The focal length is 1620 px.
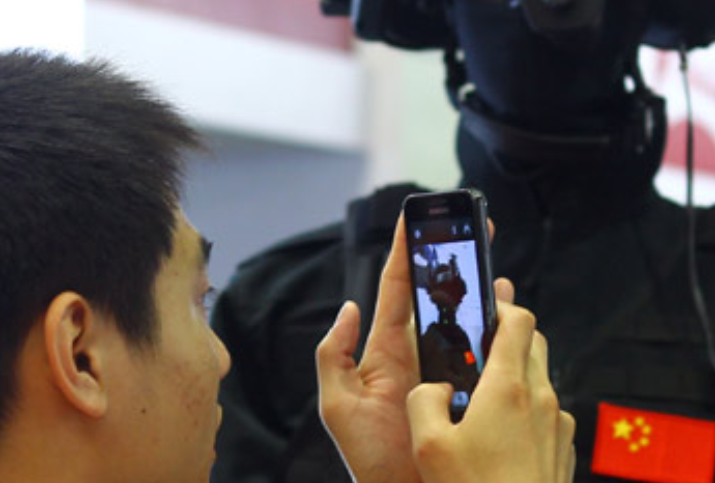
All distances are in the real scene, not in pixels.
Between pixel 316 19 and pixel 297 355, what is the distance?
244 centimetres

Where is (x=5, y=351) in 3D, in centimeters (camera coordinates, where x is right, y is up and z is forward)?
(-23, -7, 106)

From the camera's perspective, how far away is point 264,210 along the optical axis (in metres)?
4.22

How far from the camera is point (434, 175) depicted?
415 centimetres

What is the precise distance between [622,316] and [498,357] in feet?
2.16

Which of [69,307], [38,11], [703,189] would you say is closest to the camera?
[69,307]

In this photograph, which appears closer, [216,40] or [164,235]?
[164,235]

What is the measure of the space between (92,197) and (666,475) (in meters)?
0.81

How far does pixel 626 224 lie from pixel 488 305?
2.15ft

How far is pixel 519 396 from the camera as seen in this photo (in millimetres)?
1120

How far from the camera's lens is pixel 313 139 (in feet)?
13.4

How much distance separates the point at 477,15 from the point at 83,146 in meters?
0.76

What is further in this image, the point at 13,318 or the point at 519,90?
the point at 519,90

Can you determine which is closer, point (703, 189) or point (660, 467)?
point (660, 467)

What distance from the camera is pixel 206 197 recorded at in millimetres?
4289

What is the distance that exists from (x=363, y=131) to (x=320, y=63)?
21 cm

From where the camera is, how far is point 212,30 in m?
3.84

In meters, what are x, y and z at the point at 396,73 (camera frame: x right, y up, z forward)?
(0.10, 0.43, 4.12)

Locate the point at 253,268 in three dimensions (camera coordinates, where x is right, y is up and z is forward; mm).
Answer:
(-120, -31, 1887)

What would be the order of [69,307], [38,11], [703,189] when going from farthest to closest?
[703,189] > [38,11] > [69,307]

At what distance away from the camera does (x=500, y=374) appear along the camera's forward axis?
1.12 m

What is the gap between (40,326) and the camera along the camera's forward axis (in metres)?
1.06

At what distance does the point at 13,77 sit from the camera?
3.63ft
